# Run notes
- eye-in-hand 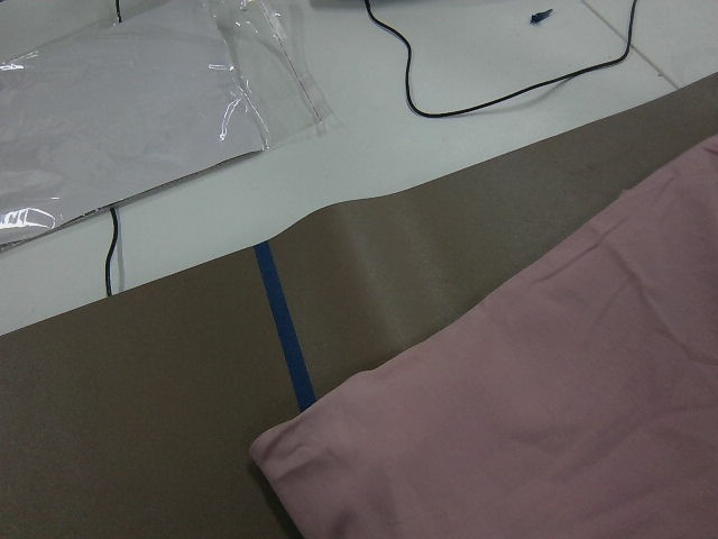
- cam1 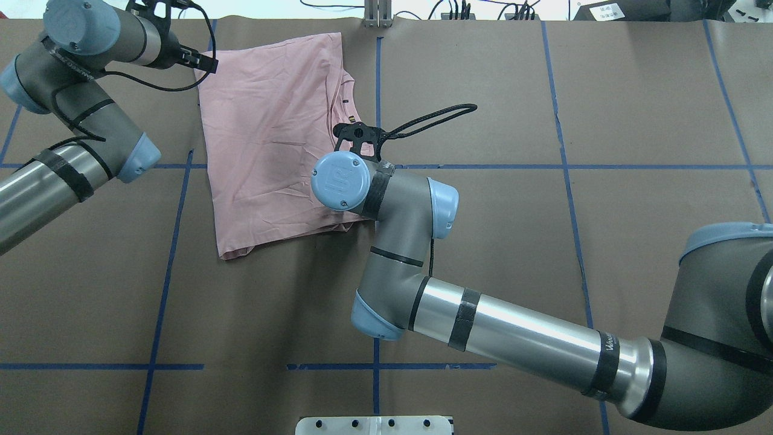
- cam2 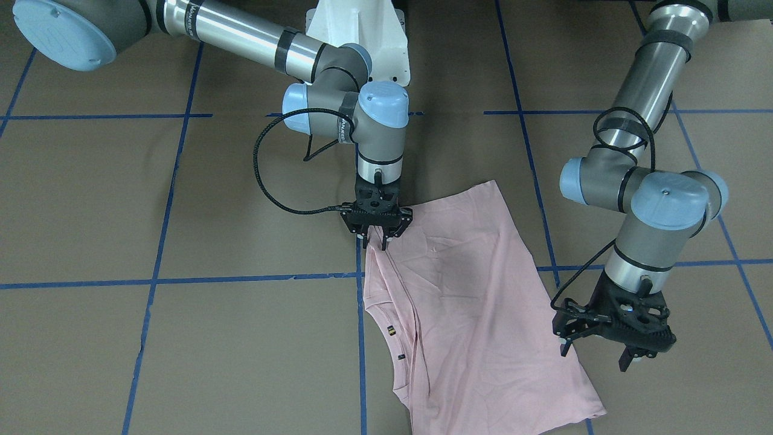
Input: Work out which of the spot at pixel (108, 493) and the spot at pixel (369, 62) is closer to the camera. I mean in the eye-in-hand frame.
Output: I'd say the spot at pixel (108, 493).
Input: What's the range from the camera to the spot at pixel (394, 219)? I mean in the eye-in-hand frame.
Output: Looks like 33.4cm.
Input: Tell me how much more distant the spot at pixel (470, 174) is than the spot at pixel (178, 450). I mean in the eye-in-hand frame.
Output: The spot at pixel (470, 174) sits 6.9cm further back.
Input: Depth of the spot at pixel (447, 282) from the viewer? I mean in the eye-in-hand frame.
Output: That's 30.6cm.
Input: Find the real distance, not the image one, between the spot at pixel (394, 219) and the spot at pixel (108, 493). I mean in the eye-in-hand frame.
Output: Best guess: 22.2cm.
